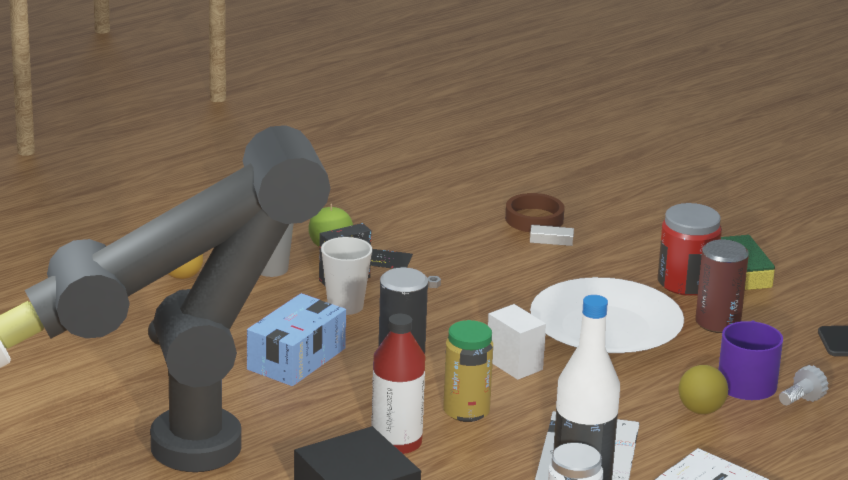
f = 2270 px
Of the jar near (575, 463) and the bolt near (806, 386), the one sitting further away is the bolt.
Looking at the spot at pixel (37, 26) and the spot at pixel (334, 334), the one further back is the spot at pixel (37, 26).
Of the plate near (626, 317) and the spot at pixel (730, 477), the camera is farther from the plate near (626, 317).
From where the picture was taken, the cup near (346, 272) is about 324 cm away.
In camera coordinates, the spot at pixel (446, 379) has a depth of 302 cm.
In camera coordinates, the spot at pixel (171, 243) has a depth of 279 cm.
